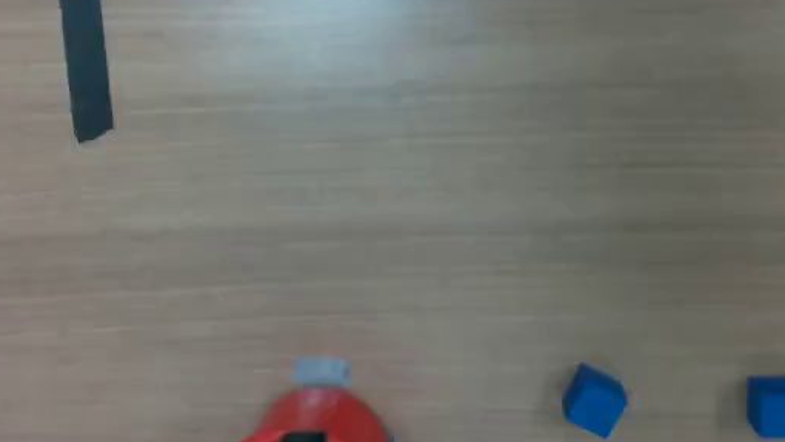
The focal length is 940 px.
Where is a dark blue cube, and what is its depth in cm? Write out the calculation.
Position in the image: (594, 401)
Edge pixels: (568, 388), (620, 414)
Span in pixels = √((620 - 568)² + (414 - 388)²) = 58 px
True span ≈ 3.1 cm
Depth = focal length · true span / span in pixels = 940 · 3.1 / 58 = 50.2 cm
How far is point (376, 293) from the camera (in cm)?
54.2
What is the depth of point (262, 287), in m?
0.546
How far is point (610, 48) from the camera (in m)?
0.510
